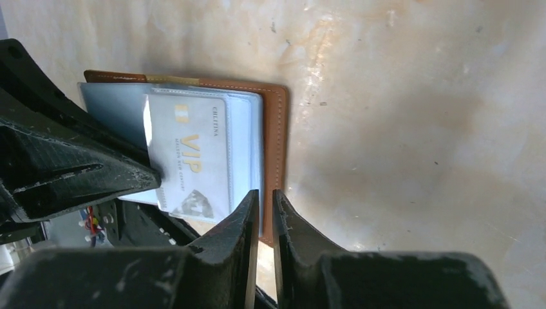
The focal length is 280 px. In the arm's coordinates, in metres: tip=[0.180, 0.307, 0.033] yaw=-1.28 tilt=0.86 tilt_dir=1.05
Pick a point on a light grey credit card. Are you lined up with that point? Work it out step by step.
Light grey credit card: pixel (185, 119)
Spot straight below the gripper: (287, 183)
Offset right in the image ≈ -0.057 m
Offset up in the image ≈ 0.035 m
Image right, in the arm's axes = (cos(yaw), sin(yaw)) = (cos(-1.28), sin(-1.28)) = (0.287, -0.958)
Image up, in the arm's axes = (-sin(yaw), cos(yaw)) = (0.958, 0.287)
Move = offset right · image right + offset up · image up = -0.057 · (0.287, -0.958) + 0.035 · (0.958, 0.287) = (0.017, 0.065) m
Target = tip + move = (0.180, 0.307) + (0.017, 0.065) = (0.197, 0.372) m
Length of the move = √(0.017² + 0.065²) = 0.067 m
Lined up (within 0.02 m)? 0.067 ≥ 0.02, so no
